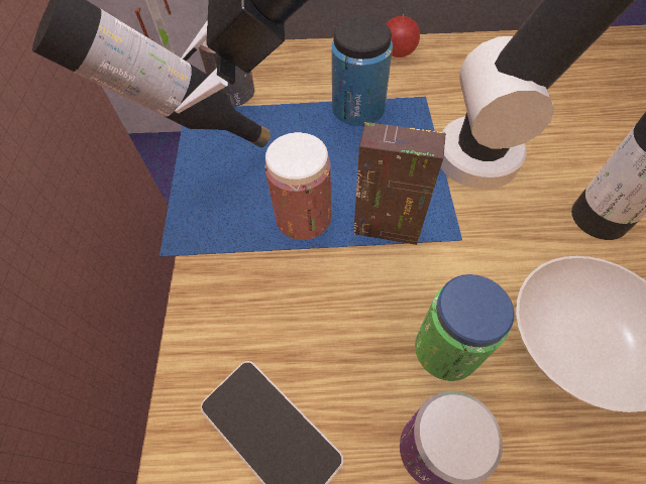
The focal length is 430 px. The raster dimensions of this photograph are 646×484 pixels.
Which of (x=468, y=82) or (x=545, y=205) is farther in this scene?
(x=545, y=205)

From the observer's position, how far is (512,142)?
0.566 m

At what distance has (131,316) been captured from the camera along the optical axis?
1.035m

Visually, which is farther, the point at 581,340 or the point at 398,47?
the point at 398,47

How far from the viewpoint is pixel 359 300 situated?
551 millimetres

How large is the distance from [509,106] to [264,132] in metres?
0.337

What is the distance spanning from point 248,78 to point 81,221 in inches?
17.00

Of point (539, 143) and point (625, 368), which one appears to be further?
point (539, 143)

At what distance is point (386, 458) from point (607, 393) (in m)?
0.250

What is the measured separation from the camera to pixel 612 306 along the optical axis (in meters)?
0.525

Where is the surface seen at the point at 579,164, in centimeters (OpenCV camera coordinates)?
(39.1, -11.8, 65.9)

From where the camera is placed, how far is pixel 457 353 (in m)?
0.413

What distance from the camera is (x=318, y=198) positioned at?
1.723ft

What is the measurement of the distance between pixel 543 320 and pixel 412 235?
188 mm

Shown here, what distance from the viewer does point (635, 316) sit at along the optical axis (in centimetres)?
51.1

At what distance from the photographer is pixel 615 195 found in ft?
1.733

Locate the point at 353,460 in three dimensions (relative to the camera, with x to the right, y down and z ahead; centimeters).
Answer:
(3.2, 23.0, 45.6)

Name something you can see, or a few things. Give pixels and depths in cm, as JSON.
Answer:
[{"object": "bowl", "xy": [587, 330], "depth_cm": 51.9}, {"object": "jar", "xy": [300, 185], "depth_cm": 49.6}, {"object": "phone", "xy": [270, 431], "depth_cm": 46.5}, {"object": "bottle", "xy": [134, 68], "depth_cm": 49.2}]
